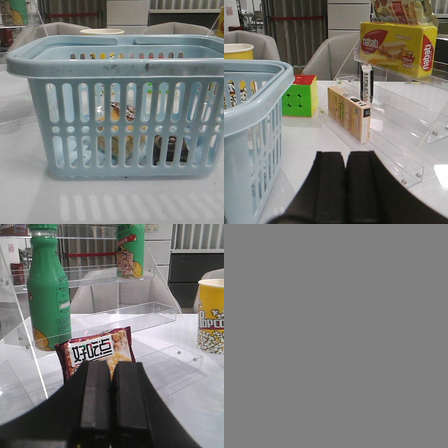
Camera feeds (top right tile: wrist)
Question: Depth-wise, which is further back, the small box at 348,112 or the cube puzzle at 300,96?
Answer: cube puzzle

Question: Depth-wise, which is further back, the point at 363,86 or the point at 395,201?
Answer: point at 363,86

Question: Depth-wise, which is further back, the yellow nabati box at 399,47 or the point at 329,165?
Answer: yellow nabati box at 399,47

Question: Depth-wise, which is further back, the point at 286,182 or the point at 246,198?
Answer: point at 286,182

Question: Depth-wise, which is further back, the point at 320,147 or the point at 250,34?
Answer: point at 250,34

